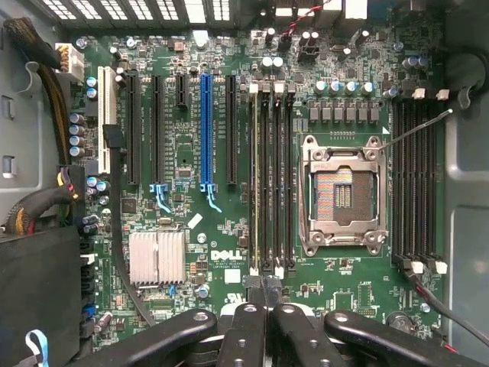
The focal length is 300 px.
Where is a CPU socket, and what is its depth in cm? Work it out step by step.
Position in the image: (341, 183)
Endpoints: (342, 147), (343, 246)
Apparent span = √((343 - 342)² + (246 - 147)²) = 99 px
True span ≈ 8.4 cm
Distance = focal length · true span / apparent span = 300 · 8.4 / 99 = 25.5 cm
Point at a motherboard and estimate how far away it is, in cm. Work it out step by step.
Position in the image: (260, 172)
Endpoints: (87, 185), (442, 175)
Apparent span = √((442 - 87)² + (185 - 175)²) = 355 px
True span ≈ 30.6 cm
Distance = focal length · true span / apparent span = 300 · 30.6 / 355 = 25.9 cm
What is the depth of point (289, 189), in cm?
25.7
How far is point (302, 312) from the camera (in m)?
0.11
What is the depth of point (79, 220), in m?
0.24
